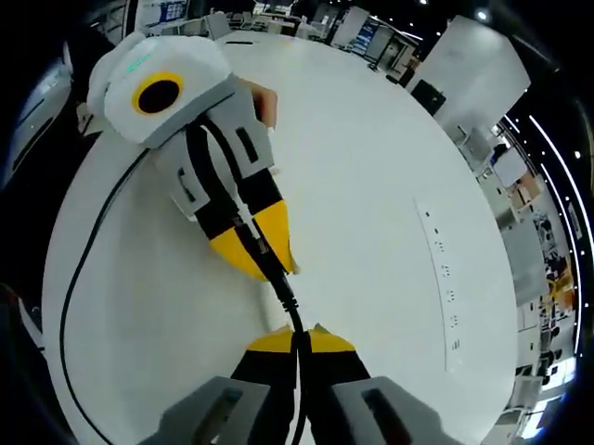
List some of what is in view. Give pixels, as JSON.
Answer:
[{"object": "data cable", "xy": [289, 304]}, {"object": "white pillar", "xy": [457, 67]}]

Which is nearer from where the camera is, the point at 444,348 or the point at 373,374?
the point at 373,374

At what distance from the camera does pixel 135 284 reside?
129mm

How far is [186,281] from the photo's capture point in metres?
0.148

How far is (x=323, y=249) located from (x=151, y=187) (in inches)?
8.10

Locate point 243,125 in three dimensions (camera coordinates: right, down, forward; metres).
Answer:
(-0.034, -0.067, 0.101)

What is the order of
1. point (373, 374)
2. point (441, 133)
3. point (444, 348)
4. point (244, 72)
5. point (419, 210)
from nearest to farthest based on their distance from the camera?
point (373, 374) < point (444, 348) < point (419, 210) < point (244, 72) < point (441, 133)

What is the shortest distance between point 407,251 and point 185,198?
0.258m

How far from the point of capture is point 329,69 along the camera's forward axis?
53.5 centimetres

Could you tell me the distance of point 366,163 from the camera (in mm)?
289

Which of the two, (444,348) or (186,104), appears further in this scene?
(444,348)

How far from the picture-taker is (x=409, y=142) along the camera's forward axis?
15.89 inches

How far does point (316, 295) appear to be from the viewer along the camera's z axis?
178mm

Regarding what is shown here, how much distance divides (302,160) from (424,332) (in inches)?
10.98

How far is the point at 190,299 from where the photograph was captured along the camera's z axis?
0.143m

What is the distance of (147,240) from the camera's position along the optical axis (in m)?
0.149

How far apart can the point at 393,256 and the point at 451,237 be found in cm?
18.4

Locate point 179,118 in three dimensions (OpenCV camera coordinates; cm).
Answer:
(-7.0, -6.9, 8.3)
